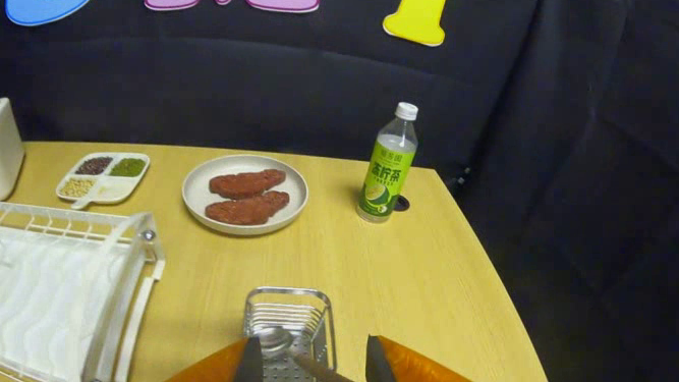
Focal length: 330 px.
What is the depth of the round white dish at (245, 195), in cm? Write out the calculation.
Physical span ≈ 20.0 cm
Opposite edges: (182, 195), (307, 195)
Apparent span = 307 - 182 = 125 px
Distance = focal length · physical span / apparent span = 330 · 20.0 / 125 = 52.8 cm
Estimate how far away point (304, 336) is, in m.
0.318
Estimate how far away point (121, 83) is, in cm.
57.1
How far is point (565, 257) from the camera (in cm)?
67.0
